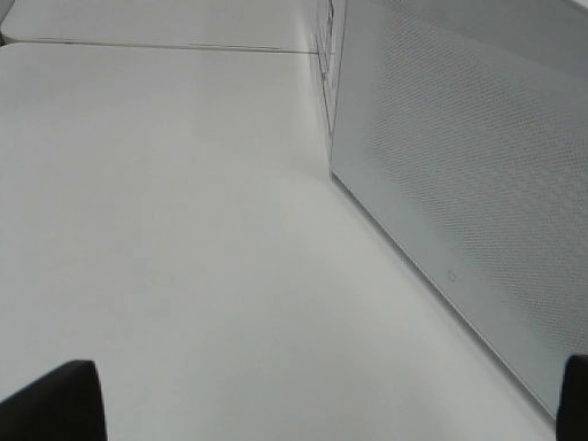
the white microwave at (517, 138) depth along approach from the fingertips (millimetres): 219
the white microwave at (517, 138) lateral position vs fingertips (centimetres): right: 11
